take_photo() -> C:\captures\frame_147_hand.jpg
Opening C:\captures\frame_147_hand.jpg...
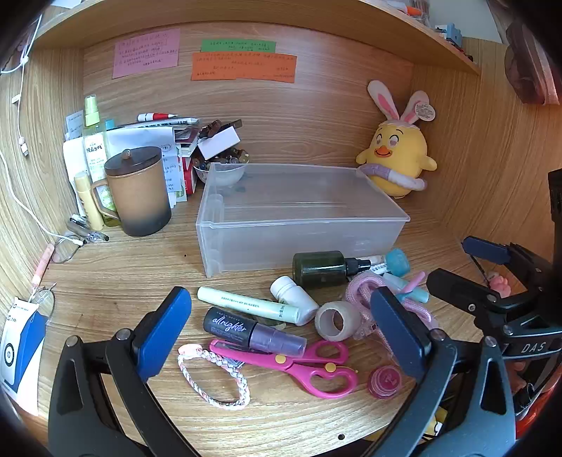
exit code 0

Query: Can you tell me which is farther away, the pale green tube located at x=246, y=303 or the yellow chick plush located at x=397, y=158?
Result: The yellow chick plush
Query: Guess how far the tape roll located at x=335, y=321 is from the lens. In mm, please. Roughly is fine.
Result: Approx. 201 mm
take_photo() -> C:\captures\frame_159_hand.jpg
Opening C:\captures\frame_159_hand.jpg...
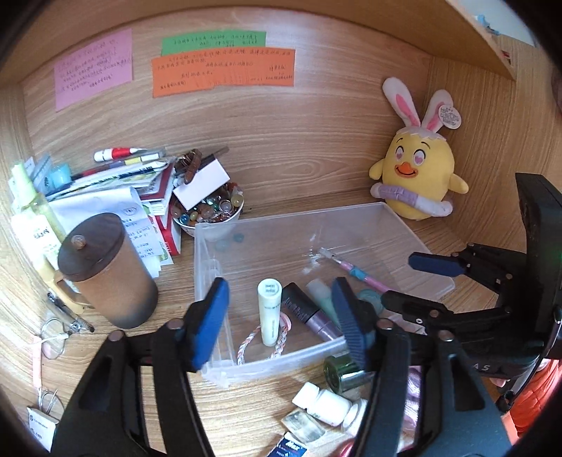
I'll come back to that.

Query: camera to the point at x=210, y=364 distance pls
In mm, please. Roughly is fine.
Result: Approx. 120 mm
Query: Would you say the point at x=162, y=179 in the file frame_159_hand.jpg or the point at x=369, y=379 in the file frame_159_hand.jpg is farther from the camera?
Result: The point at x=162, y=179 in the file frame_159_hand.jpg
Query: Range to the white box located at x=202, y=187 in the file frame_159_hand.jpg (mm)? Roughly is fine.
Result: Approx. 262 mm
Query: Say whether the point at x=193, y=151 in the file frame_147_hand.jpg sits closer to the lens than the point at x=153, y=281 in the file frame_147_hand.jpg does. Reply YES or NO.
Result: NO
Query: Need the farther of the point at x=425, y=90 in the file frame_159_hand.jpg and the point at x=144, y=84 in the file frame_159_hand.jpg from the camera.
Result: The point at x=425, y=90 in the file frame_159_hand.jpg
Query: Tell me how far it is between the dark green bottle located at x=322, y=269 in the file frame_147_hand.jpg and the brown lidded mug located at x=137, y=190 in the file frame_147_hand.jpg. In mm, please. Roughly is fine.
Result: Approx. 248 mm
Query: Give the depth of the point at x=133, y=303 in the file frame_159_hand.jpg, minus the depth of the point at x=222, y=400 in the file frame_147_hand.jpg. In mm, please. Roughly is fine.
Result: 49 mm
